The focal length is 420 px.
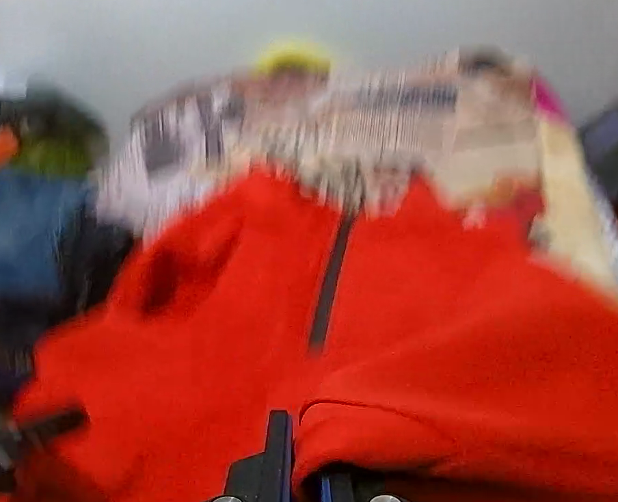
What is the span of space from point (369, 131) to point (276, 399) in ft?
1.60

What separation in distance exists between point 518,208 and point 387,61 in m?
1.07

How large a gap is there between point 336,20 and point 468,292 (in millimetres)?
1313

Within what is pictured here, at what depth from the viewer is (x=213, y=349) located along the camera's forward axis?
303 mm

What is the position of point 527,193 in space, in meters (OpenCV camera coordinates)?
(0.279, -0.083, 0.490)

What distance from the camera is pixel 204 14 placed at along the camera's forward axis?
131.6cm

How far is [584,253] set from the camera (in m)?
0.40

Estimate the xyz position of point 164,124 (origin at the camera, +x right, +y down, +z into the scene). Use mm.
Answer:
(-255, -235, 708)

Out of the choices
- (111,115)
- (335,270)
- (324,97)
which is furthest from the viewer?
(111,115)

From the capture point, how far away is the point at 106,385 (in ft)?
0.97

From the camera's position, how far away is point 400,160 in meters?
0.59

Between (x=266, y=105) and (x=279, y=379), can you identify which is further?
(x=266, y=105)

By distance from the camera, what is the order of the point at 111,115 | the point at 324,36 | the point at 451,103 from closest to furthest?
the point at 451,103
the point at 324,36
the point at 111,115

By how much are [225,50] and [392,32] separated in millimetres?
589

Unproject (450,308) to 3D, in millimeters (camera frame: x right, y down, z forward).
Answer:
(87, 33, 246)

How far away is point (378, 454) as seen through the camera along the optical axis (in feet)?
0.29

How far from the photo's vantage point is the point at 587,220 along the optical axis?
44.9cm

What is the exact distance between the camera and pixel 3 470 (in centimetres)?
12.5

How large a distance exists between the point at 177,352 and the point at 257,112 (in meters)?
0.52

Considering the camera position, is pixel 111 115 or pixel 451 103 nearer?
pixel 451 103

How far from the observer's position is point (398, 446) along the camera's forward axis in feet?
0.30

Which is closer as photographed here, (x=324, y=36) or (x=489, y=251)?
(x=489, y=251)

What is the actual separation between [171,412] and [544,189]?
50.9cm
